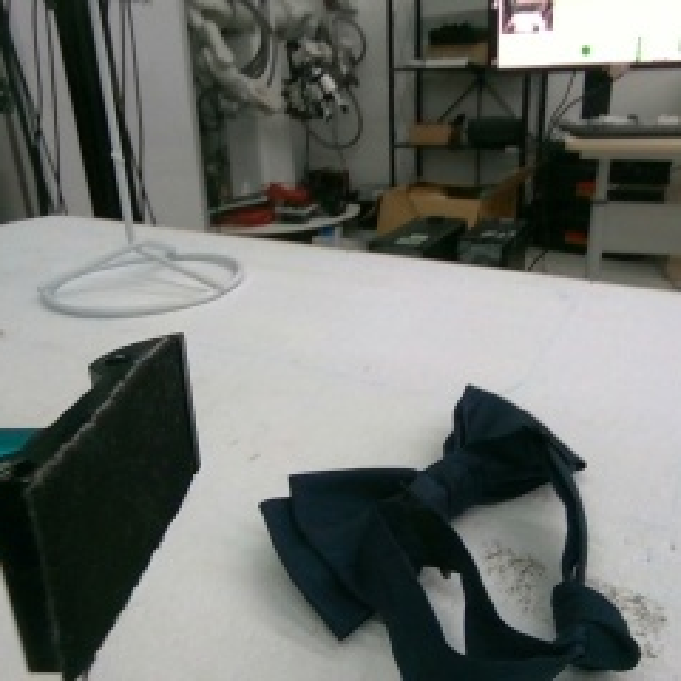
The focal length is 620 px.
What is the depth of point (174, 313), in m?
0.388
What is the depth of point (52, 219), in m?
0.669
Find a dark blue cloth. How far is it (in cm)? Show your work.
Pixel: (361, 532)
Endpoints: (338, 634), (584, 509)
Span in pixels = sqrt((584 - 338)**2 + (634 - 509)**2) = 276 px
Physical span ~ 7.6 cm
Distance = focal length * physical span / span in pixels = 620 * 7.6 / 276 = 17.1 cm
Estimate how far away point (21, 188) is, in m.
2.176
